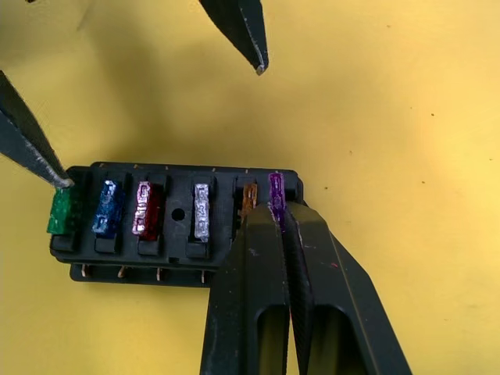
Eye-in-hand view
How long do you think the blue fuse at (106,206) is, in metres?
0.020 m.
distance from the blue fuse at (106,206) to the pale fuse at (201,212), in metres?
0.033 m.
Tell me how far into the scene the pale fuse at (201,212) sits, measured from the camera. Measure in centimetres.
10.3 cm.
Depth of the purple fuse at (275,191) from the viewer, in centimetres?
10.1 cm.
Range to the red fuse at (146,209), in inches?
4.0 in.
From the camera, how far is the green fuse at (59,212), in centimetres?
10.2 cm.
